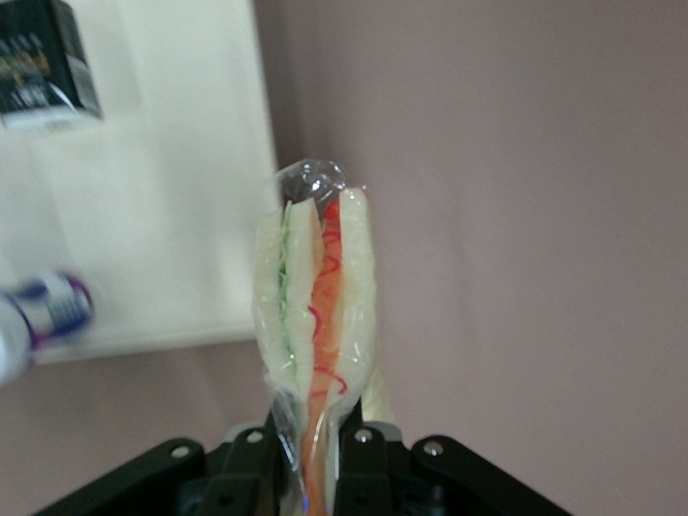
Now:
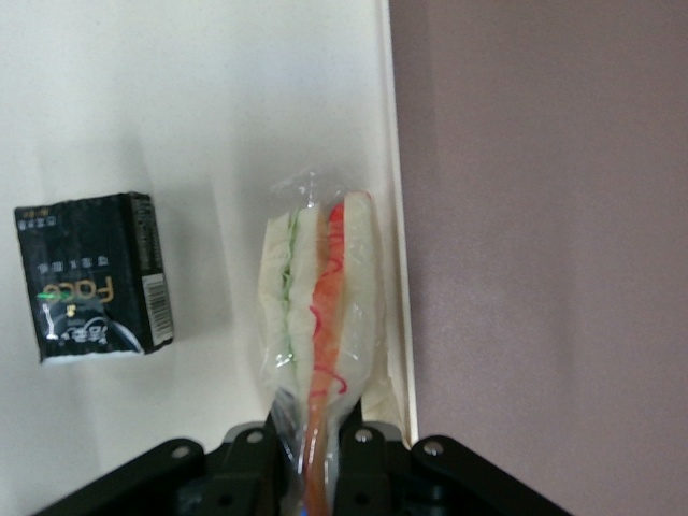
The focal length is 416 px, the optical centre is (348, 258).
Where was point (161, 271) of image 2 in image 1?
[83, 62]
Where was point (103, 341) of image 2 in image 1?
[43, 98]
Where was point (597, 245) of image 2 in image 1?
[394, 27]
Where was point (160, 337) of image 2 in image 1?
[87, 104]
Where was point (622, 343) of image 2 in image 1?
[417, 98]
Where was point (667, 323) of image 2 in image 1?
[446, 81]
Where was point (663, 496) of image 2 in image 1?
[452, 206]
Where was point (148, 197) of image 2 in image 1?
[67, 5]
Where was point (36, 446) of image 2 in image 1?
[9, 207]
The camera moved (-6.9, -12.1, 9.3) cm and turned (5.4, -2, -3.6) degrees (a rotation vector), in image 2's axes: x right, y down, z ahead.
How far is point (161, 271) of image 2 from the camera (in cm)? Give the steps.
In image 1: (83, 62)
Lens distortion: small
With the camera's turn undone = (83, 62) rotated by (-5.4, 2, 3.6) degrees = (124, 97)
Disparity in y = 97 - 271 = -174 px
Pixels from centre = 97 - 258 = -161 px
Depth = (focal length · move down - pixels from centre · move ahead) / disparity = (416 · (-12.1) - (-161) · 9.3) / (-174) = (-5033.6 - (-1497.3)) / (-174) = -3536.3 / (-174) = 20.3 cm
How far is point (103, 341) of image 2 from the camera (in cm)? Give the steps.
In image 1: (43, 98)
Lens distortion: small
With the camera's turn undone = (43, 98) rotated by (-5.4, 2, 3.6) degrees = (83, 128)
Disparity in y = 128 - 341 = -213 px
Pixels from centre = 128 - 258 = -130 px
Depth = (focal length · move down - pixels from centre · move ahead) / disparity = (416 · (-12.1) - (-130) · 9.3) / (-213) = (-5033.6 - (-1209)) / (-213) = -3824.6 / (-213) = 18.0 cm
